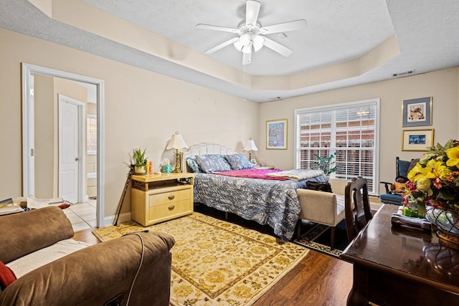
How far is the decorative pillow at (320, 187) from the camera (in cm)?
287.5
